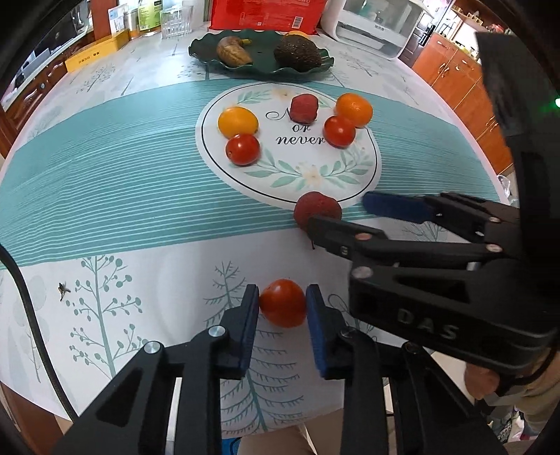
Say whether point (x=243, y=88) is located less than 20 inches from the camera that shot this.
Yes

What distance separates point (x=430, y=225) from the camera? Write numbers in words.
Eight inches

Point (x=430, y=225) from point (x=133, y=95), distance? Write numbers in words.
Sixteen inches

